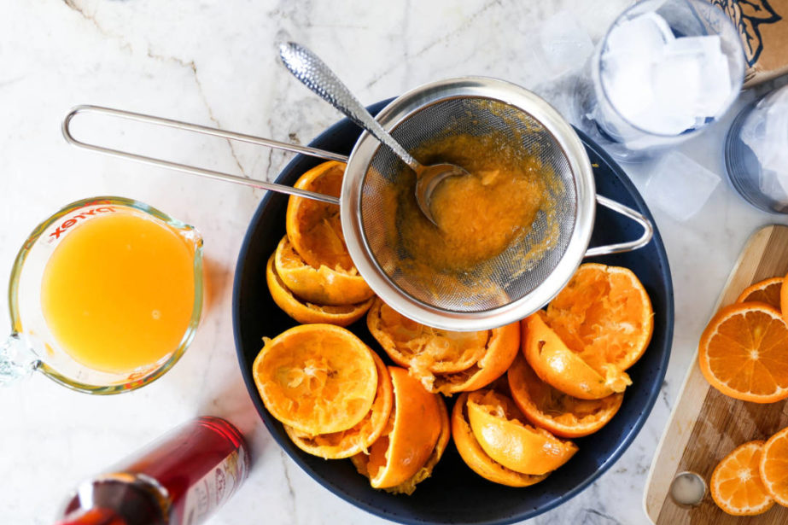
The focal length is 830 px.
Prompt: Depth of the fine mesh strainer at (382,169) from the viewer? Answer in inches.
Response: It's about 19.2 inches away.

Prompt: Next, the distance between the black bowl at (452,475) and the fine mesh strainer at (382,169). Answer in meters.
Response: It's about 0.205 meters.

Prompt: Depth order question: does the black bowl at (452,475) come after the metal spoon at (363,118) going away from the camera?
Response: Yes.

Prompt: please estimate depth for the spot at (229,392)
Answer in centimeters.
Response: 57.7 centimeters from the camera.

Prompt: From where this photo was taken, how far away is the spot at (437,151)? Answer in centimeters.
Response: The spot at (437,151) sits about 50.4 centimeters away.

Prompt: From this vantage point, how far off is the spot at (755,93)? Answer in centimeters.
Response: It's 56.9 centimeters away.

